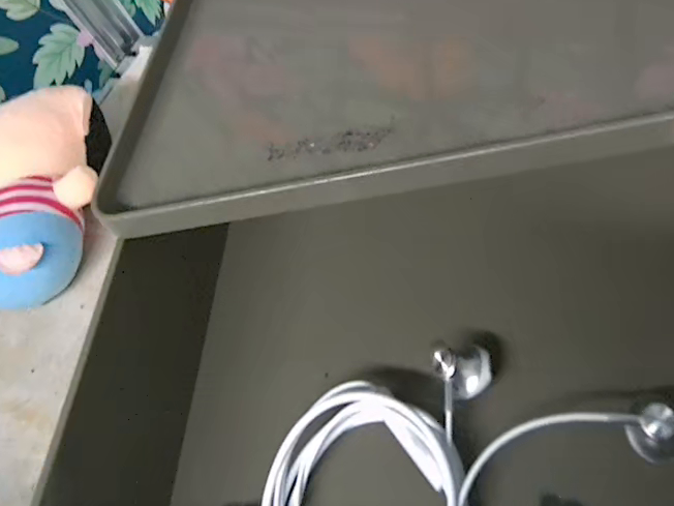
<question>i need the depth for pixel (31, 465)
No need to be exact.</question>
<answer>The camera is 19 inches from pixel (31, 465).</answer>
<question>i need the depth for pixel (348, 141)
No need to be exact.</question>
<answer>The camera is 8 inches from pixel (348, 141).</answer>
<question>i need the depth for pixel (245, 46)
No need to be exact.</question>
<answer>The camera is 10 inches from pixel (245, 46).</answer>
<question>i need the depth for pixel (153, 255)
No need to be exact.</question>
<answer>The camera is 10 inches from pixel (153, 255).</answer>
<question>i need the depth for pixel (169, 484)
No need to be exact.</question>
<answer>The camera is 10 inches from pixel (169, 484).</answer>
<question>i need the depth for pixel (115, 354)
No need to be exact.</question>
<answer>The camera is 9 inches from pixel (115, 354).</answer>
